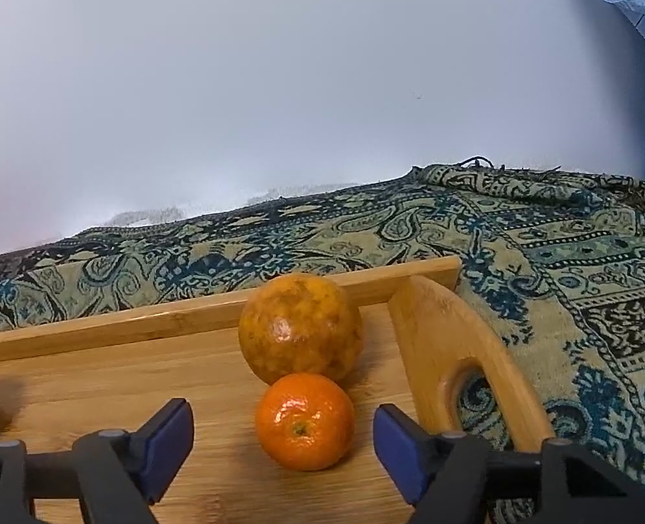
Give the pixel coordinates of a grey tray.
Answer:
No grey tray in view, so I can't say.
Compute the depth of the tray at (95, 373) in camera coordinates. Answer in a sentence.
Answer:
Judging by eye, the tray at (95, 373) is 9.4 inches from the camera.
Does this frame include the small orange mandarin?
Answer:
yep
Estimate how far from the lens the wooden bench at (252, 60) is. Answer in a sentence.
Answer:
I can't tell, because I don't see any wooden bench.
